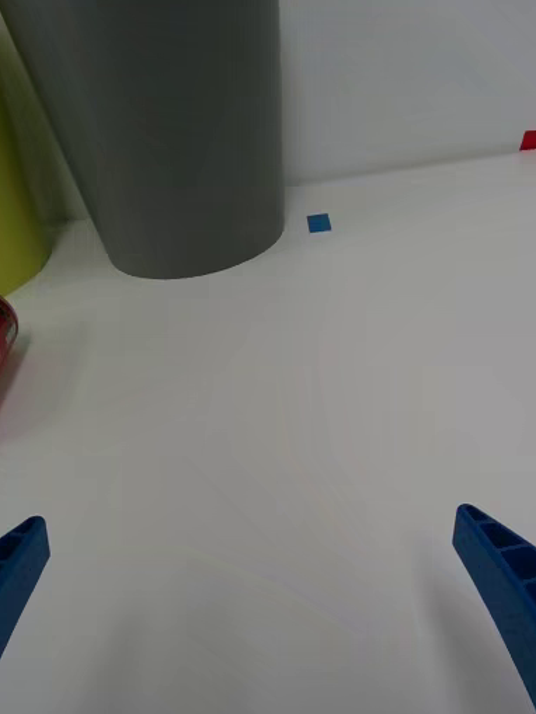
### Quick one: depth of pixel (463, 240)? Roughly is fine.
423 mm.

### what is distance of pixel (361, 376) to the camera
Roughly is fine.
306 mm.

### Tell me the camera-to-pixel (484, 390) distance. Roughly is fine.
284 mm.

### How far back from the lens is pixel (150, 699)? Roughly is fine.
180 mm.

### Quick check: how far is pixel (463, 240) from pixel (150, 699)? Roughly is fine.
369 mm.

